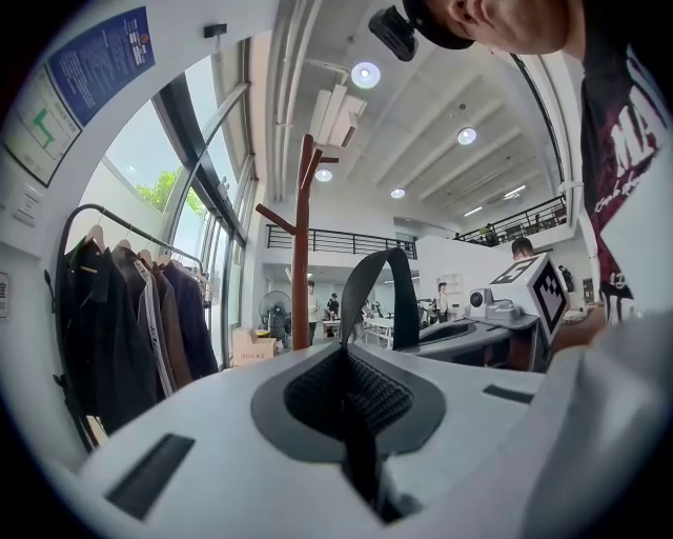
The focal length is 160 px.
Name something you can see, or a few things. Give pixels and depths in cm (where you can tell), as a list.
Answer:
- strap (379, 284)
- coat rack (302, 262): 29.6 cm

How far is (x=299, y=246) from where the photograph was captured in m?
0.301

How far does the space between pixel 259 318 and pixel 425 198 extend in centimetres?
801.0

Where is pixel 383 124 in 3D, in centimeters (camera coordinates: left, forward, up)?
(-127.9, 356.7, 411.1)

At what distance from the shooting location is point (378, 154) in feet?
15.175

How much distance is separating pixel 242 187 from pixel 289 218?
2.263 meters

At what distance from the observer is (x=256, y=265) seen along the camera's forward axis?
3.647 meters

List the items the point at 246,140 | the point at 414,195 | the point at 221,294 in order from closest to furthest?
the point at 221,294, the point at 246,140, the point at 414,195

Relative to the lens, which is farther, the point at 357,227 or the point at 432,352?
the point at 357,227

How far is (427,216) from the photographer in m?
6.621

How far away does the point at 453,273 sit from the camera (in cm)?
472.2

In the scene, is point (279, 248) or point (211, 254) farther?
point (279, 248)

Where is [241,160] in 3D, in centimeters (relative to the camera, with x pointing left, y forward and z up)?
(206.5, 268.2, 227.1)

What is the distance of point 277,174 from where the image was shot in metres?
4.034

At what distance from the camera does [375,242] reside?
574.5 cm

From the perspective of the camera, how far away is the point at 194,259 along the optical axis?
90.4 centimetres

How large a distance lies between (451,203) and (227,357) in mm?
9826

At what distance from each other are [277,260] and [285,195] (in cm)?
230.6
